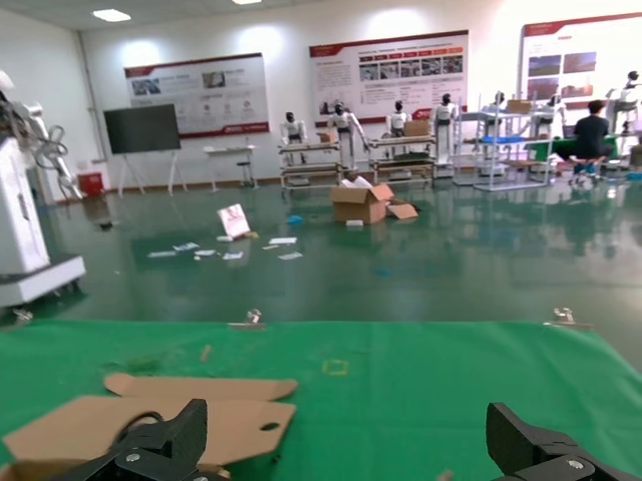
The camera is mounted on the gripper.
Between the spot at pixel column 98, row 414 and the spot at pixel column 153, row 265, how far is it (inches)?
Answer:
124.3 in
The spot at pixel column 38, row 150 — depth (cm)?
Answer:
266.4 cm
